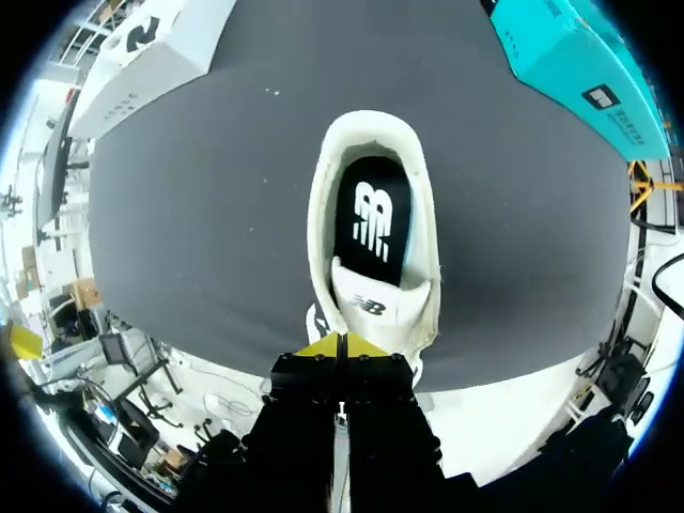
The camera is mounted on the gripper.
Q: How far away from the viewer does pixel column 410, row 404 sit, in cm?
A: Approx. 6.1 cm
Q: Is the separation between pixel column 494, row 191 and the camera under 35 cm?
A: Yes
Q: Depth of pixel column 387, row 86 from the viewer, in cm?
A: Approx. 18.3 cm
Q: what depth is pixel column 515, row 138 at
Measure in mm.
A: Approx. 178 mm
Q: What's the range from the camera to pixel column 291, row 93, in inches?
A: Approx. 7.6 in
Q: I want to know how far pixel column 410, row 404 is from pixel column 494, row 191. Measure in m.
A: Approx. 0.221 m
